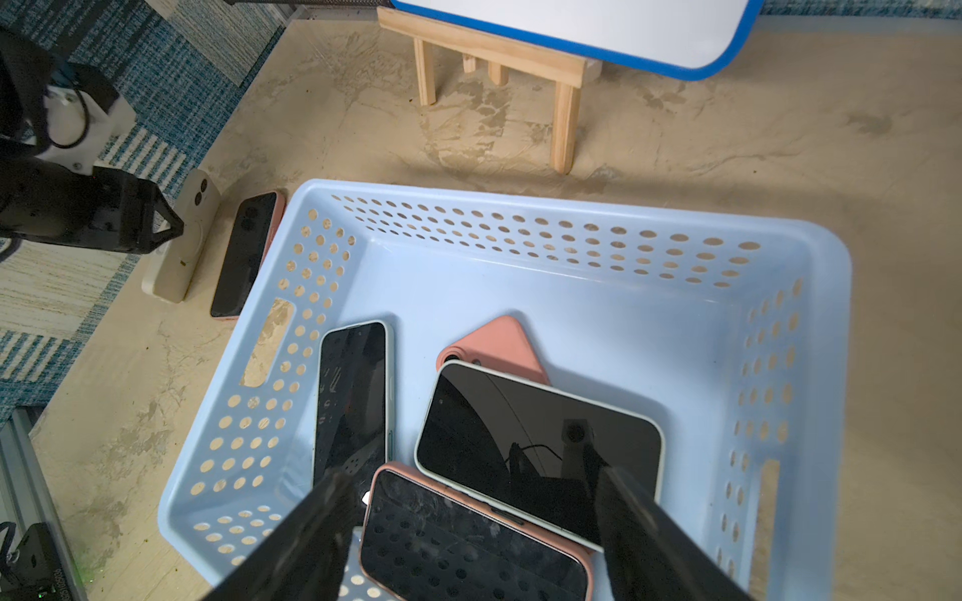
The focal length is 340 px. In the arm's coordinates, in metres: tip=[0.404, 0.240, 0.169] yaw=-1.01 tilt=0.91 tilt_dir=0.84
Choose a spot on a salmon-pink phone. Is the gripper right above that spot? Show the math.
Salmon-pink phone: at (442, 547)
Spot straight below the gripper: (549, 470)
Gap right in the image ~ -0.073 m
Gap up in the image ~ -0.045 m
Image right, in the arm's axes = (cos(yaw), sin(yaw)) = (cos(-1.01), sin(-1.01)) = (0.532, -0.847)
Image up, in the arm's axes = (-sin(yaw), cos(yaw)) = (0.847, 0.532)
Move = gap right * image right + gap up * image up = -0.073 * (0.532, -0.847) + (-0.045) * (0.847, 0.532) = (-0.077, 0.038) m
Goal = tip + move = (0.404, 0.240) + (-0.077, 0.038) = (0.327, 0.278) m
Distance to move = sqrt((-0.077)**2 + 0.038**2) = 0.086 m
Lined up (within 0.02 m)? 0.086 >= 0.02, so no
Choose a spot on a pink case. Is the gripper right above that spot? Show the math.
Pink case: at (559, 543)
Spot straight below the gripper: (549, 470)
Gap right in the image ~ 0.003 m
Gap up in the image ~ -0.037 m
Image right, in the arm's axes = (cos(yaw), sin(yaw)) = (cos(-1.01), sin(-1.01)) = (0.532, -0.847)
Image up, in the arm's axes = (-sin(yaw), cos(yaw)) = (0.847, 0.532)
Move = gap right * image right + gap up * image up = 0.003 * (0.532, -0.847) + (-0.037) * (0.847, 0.532) = (-0.030, -0.022) m
Goal = tip + move = (0.404, 0.240) + (-0.030, -0.022) = (0.374, 0.218) m
Distance to move = sqrt((-0.030)**2 + (-0.022)**2) = 0.037 m
Lined up (within 0.02 m)? 0.037 >= 0.02, so no
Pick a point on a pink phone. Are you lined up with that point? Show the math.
Pink phone: at (262, 209)
Spot straight below the gripper: (549, 470)
Gap right in the image ~ -0.330 m
Gap up in the image ~ 0.264 m
Image right, in the arm's axes = (cos(yaw), sin(yaw)) = (cos(-1.01), sin(-1.01)) = (0.532, -0.847)
Image up, in the arm's axes = (-sin(yaw), cos(yaw)) = (0.847, 0.532)
Move = gap right * image right + gap up * image up = -0.330 * (0.532, -0.847) + 0.264 * (0.847, 0.532) = (0.048, 0.420) m
Goal = tip + move = (0.404, 0.240) + (0.048, 0.420) = (0.452, 0.660) m
Distance to move = sqrt(0.048**2 + 0.420**2) = 0.423 m
Lined up (within 0.02 m)? 0.423 >= 0.02, so no
